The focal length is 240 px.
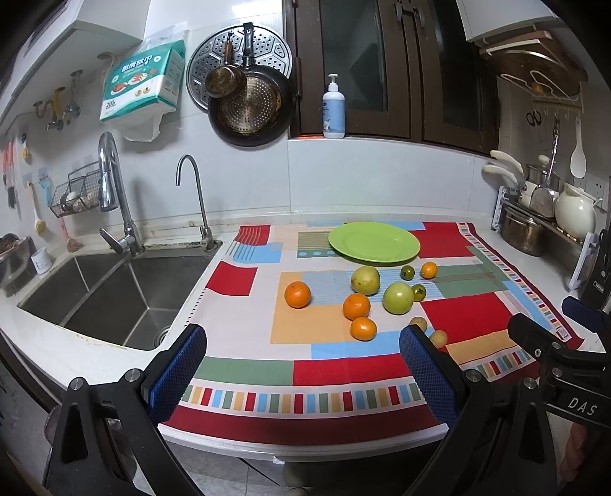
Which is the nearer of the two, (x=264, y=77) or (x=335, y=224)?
(x=264, y=77)

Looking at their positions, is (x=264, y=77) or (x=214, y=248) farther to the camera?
(x=214, y=248)

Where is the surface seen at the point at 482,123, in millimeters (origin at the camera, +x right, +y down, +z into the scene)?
(636, -482, 538)

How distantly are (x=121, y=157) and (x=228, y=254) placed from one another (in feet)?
1.765

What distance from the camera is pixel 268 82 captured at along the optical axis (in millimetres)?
437

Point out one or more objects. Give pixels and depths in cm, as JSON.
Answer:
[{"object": "steel sink", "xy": [115, 294], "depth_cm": 51.2}]

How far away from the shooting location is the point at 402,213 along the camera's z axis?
0.635m

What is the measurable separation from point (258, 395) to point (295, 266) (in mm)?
285

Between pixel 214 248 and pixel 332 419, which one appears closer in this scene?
pixel 332 419

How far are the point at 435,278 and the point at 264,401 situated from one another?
0.379 m

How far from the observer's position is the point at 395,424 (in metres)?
0.185

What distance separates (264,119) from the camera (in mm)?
490

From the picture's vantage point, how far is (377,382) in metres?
0.236

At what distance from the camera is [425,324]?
28.7 centimetres

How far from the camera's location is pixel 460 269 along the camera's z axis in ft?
1.422

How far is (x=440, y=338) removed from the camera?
0.260 m

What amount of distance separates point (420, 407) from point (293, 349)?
0.576ft

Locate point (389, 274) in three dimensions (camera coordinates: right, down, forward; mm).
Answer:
(169, 30, 433)
